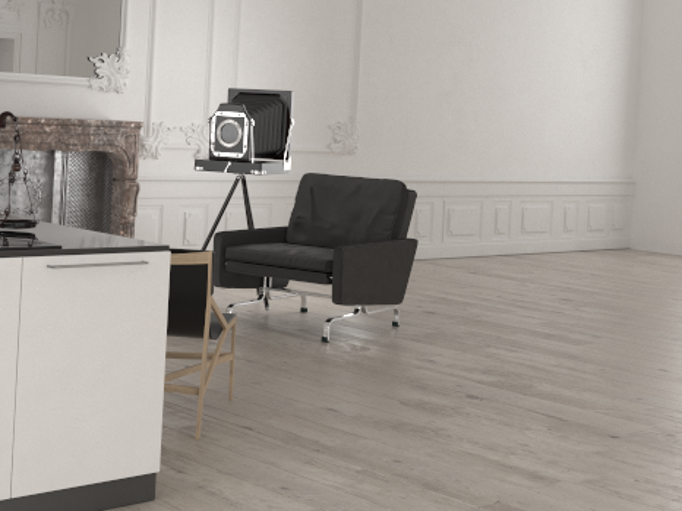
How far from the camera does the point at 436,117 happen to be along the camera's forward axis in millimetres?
12666

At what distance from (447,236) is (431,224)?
0.92 ft

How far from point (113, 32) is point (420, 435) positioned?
540 cm

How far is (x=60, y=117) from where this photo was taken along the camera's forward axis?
9556 mm

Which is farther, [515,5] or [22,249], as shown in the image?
[515,5]

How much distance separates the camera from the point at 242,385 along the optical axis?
21.4 ft

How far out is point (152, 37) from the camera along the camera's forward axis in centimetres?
1023

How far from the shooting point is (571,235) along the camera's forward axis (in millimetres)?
14362

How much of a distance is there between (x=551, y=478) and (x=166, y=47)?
619 centimetres

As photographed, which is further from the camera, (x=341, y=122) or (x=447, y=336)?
(x=341, y=122)

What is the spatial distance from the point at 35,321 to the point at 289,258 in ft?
12.5

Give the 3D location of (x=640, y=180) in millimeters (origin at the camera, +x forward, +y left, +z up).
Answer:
(15014, -3452, 870)

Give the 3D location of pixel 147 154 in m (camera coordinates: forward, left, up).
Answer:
(10.31, 1.55, 0.81)

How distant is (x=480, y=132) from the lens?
43.1ft

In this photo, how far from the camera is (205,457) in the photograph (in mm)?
5168

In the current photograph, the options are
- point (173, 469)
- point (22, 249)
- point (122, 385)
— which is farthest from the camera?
point (173, 469)

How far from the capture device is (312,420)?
5.87 metres

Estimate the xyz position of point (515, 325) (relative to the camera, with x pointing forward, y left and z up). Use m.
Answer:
(8.93, -1.19, -0.47)

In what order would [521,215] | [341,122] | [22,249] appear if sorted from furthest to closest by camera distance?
[521,215]
[341,122]
[22,249]

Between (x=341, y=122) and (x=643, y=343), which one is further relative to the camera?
(x=341, y=122)

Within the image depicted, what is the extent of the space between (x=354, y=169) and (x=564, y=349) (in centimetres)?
429

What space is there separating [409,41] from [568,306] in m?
3.50

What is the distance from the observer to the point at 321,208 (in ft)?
28.4
